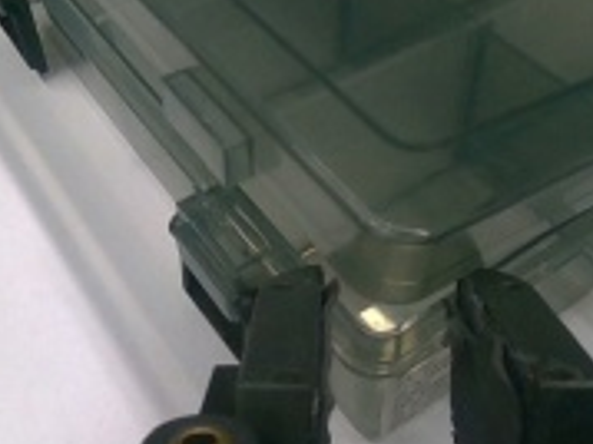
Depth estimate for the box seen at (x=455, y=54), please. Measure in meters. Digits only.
0.146
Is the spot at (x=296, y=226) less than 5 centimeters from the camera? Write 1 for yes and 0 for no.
0
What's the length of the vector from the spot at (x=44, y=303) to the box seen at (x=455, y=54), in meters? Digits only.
0.103
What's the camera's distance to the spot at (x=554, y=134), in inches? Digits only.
4.7
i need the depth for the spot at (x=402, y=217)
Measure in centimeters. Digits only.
9.0
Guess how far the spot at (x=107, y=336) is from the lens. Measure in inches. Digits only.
6.1
